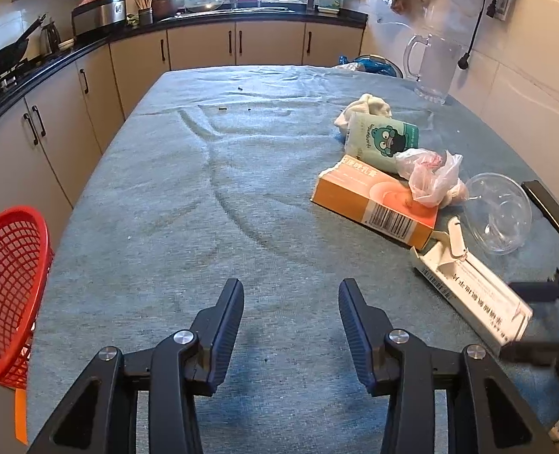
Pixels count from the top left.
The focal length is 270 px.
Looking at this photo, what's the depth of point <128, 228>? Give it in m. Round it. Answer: Around 0.19 metres.
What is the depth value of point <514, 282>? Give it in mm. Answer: About 166 millimetres.
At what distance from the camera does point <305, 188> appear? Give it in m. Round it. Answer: 0.24 metres from the camera.
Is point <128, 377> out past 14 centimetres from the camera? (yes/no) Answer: no
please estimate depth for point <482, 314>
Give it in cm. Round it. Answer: 14 centimetres.
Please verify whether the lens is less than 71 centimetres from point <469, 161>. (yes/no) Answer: yes
